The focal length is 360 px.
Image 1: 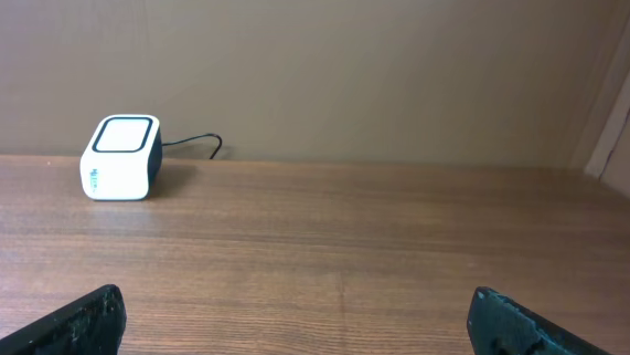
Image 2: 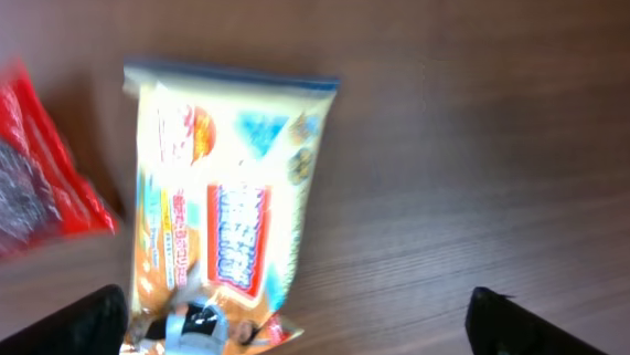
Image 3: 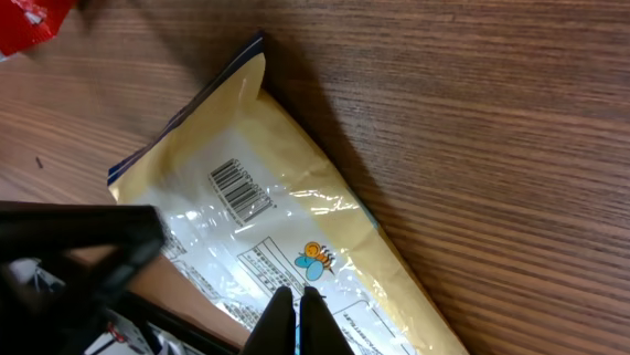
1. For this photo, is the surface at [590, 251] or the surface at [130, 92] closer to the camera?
The surface at [590, 251].
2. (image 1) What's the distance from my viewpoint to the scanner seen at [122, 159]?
46.1cm.
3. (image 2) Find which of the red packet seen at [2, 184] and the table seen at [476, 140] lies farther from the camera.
The table.
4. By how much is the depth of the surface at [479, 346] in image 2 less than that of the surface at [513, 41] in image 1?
47.1cm.
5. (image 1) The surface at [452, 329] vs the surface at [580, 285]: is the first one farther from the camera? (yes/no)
No.
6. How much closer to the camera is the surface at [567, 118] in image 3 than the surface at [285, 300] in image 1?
23.7cm.
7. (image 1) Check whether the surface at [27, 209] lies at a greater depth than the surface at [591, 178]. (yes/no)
No.
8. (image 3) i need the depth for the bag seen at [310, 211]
14.3cm.
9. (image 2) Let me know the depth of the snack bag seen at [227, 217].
22.6cm.
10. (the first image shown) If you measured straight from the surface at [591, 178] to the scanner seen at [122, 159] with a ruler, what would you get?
75.8cm.
